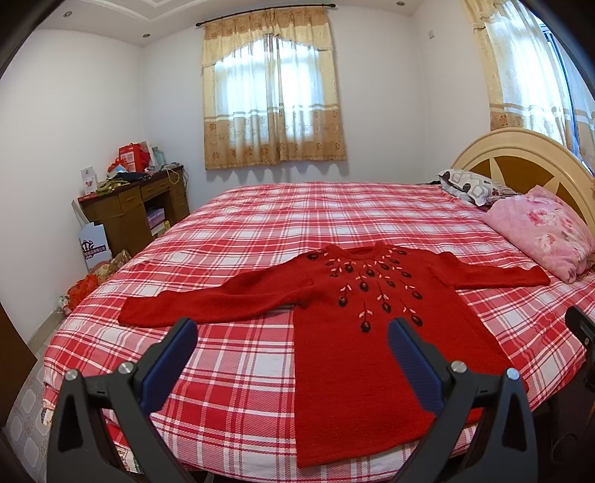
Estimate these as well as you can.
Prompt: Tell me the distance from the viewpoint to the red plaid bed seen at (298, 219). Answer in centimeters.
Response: roughly 84.9 cm

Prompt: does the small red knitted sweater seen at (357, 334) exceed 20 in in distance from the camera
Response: no

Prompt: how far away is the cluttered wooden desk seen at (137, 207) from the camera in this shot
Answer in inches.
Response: roughly 62.4 in

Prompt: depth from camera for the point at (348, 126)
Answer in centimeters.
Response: roughly 198.7 cm

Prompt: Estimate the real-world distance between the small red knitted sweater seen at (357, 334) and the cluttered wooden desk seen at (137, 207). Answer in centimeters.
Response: roughly 195.2 cm

